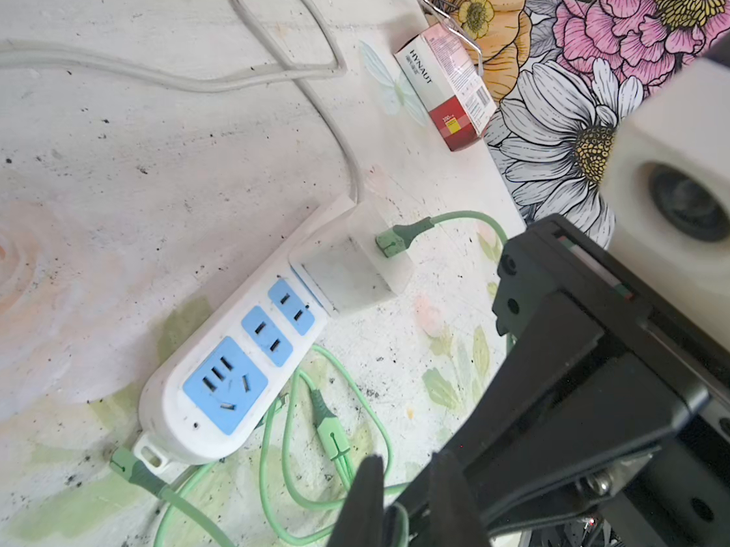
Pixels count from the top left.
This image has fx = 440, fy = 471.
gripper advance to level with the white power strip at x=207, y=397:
10 centimetres.
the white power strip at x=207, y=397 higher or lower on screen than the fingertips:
Higher.
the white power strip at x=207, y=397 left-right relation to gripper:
Left.
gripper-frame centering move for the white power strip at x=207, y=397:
Left: 10 centimetres / down: 8 centimetres.
